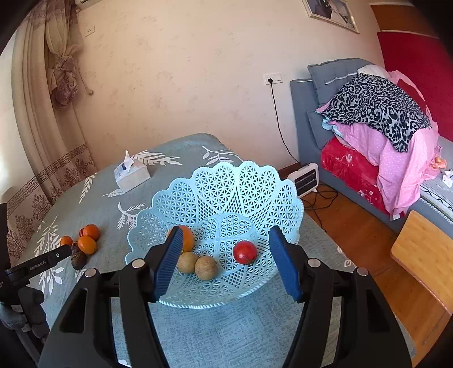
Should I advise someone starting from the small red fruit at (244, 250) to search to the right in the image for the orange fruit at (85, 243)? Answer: No.
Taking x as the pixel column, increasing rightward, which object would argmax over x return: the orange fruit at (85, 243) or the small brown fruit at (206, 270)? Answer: The small brown fruit.
